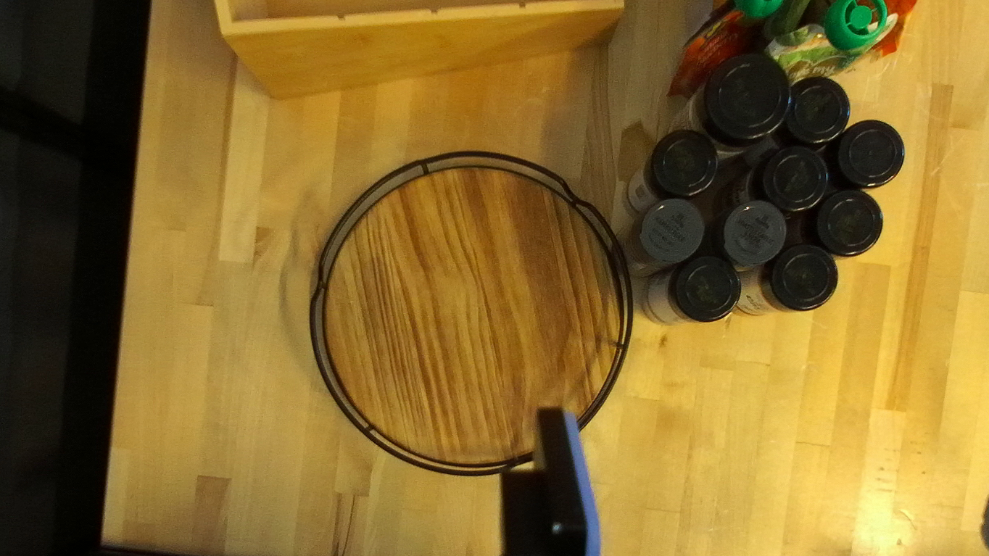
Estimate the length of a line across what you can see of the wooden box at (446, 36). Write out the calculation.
True span: about 27.4 cm
Edges: (223, 36), (603, 36)
Apparent span = 603 - 223 = 380 px
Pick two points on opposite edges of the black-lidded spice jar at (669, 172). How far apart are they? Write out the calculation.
True span: about 4.0 cm
Edges: (660, 140), (677, 197)
Apparent span = sqrt((677 - 660)^2 + (197 - 140)^2) = 59 px
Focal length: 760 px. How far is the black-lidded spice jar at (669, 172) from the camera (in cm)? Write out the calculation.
Distance from the camera = focal length * true span / apparent span = 760 * 4.0 / 59 = 51.5 cm
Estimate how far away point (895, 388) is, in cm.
60.9
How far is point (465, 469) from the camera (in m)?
0.596
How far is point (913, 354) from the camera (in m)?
0.607
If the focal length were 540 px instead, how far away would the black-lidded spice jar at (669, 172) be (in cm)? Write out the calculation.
Distance from the camera = focal length * true span / apparent span = 540 * 4.0 / 59 = 36.6 cm
